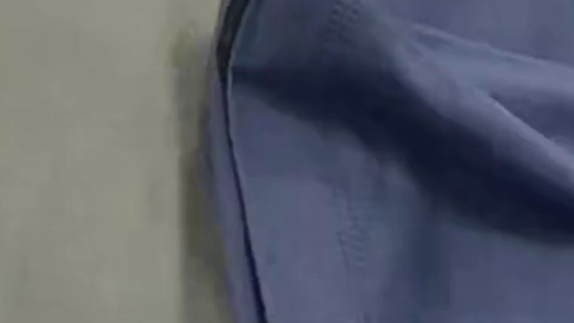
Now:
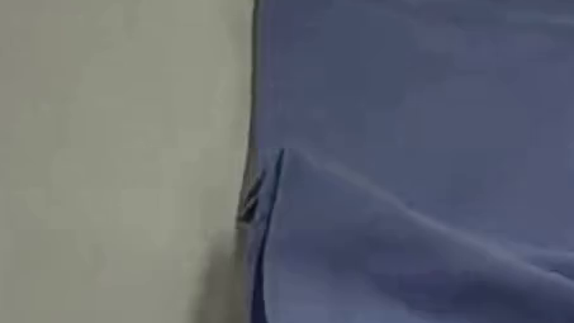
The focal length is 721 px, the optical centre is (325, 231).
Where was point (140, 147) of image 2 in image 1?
[14, 230]
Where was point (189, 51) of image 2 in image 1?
[103, 53]
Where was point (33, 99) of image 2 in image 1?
out of view
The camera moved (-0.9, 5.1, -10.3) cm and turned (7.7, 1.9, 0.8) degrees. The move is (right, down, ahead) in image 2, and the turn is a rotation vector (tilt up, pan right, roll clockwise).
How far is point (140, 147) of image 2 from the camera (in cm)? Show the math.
Match in image 1: (14, 230)
Lens distortion: too large to triangulate
Depth ≈ 25.3 cm
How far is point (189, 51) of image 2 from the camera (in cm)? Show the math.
Match in image 1: (103, 53)
Lens distortion: too large to triangulate
Depth ≈ 28.1 cm
